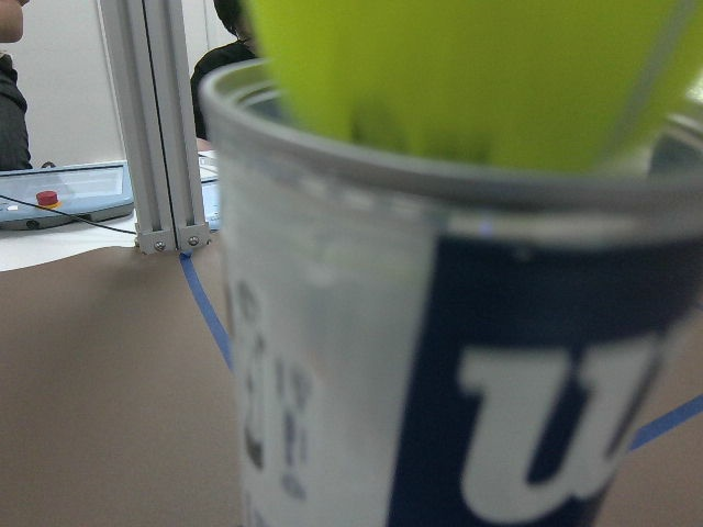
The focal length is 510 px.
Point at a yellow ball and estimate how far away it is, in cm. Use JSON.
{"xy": [472, 77], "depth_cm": 14.0}
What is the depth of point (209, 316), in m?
0.421
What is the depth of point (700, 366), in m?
0.382
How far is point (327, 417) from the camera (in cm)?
14.7
